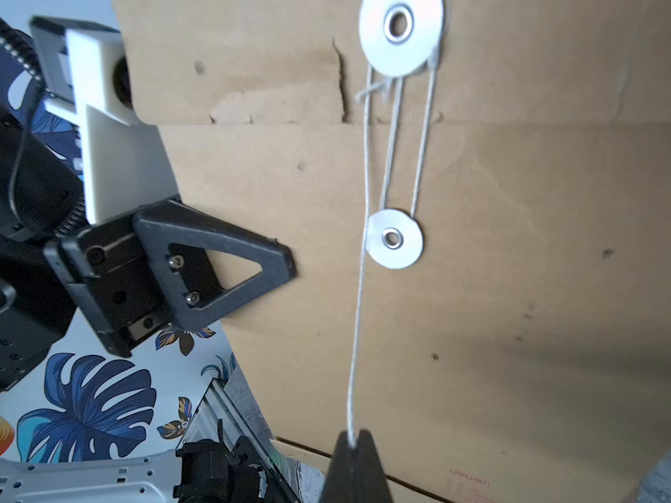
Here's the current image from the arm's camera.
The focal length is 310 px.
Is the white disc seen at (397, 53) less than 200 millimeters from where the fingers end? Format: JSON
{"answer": true}

